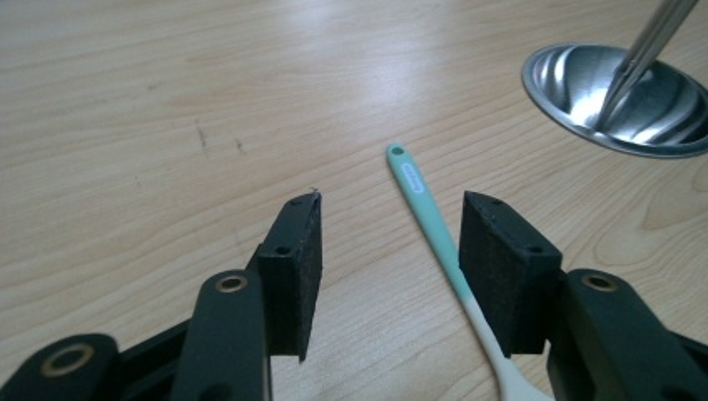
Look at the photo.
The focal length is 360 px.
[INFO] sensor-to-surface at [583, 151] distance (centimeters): 24.5
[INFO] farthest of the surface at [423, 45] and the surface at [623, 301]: surface at [423, 45]
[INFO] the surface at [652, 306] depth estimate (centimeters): 17.7
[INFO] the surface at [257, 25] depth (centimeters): 33.9
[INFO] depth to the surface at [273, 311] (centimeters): 7.3
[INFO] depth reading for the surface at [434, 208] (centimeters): 20.2
